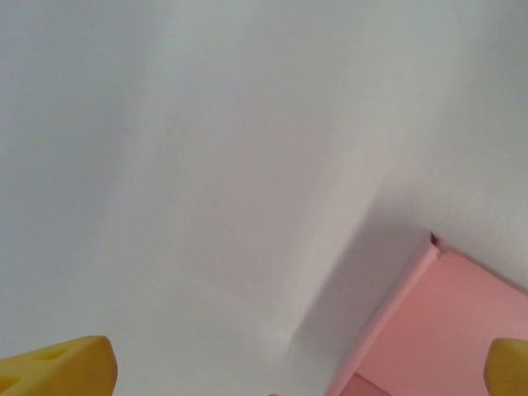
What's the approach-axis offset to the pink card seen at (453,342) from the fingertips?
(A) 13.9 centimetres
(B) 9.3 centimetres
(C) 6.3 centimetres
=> (B) 9.3 centimetres
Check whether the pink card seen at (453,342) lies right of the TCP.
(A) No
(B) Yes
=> (B) Yes
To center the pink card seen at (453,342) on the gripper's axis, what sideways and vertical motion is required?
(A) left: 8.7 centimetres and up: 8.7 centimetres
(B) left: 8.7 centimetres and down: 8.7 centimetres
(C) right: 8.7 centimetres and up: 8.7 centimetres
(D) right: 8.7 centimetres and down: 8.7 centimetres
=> (D) right: 8.7 centimetres and down: 8.7 centimetres
